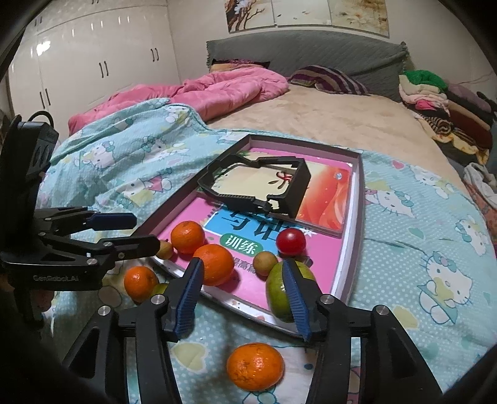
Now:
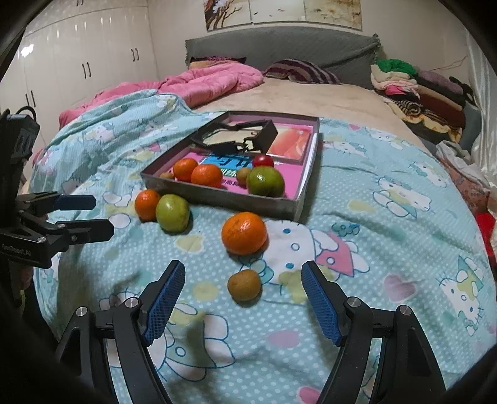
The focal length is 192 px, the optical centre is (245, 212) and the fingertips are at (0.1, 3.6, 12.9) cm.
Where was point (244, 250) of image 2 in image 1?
[253, 390]
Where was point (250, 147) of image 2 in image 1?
[275, 207]
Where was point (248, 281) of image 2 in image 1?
out of view
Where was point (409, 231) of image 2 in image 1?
[443, 342]
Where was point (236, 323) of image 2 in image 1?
out of view
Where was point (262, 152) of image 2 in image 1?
[290, 217]
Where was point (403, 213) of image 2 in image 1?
[444, 319]
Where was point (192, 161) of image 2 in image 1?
[196, 229]
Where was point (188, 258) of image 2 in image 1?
[188, 376]
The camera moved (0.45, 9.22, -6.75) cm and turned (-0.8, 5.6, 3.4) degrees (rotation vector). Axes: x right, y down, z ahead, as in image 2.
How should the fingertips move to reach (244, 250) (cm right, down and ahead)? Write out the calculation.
In image 1: (253, 390)
Lens distortion: too large to triangulate
Estimated depth ≈ 16.2 cm
Right of the camera = (x − centre x) × depth ÷ focal length = (244 − 245) × 16.2 ÷ 192 = -0.1 cm
Down from the camera = (y − centre y) × depth ÷ focal length = (250 − 212) × 16.2 ÷ 192 = 3.2 cm
Offset = (right, down, depth) − fingertips = (-0.1, 3.2, 16.2) − (0.1, 3.6, 12.9) = (-0.2, -0.4, 3.3) cm
Between the fingers? no
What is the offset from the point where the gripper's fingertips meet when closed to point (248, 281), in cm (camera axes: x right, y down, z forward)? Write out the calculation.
In image 1: out of view, so can't triangulate
Estimated depth ≈ 14.4 cm
Right of the camera = (x − centre x) × depth ÷ focal length = (248 − 245) × 14.4 ÷ 192 = 0.2 cm
Down from the camera = (y − centre y) × depth ÷ focal length = (281 − 212) × 14.4 ÷ 192 = 5.2 cm
Offset = (right, down, depth) − fingertips = (0.2, 5.2, 14.4) − (0.1, 3.6, 12.9) = (0.1, 1.6, 1.5) cm
Between the fingers? no
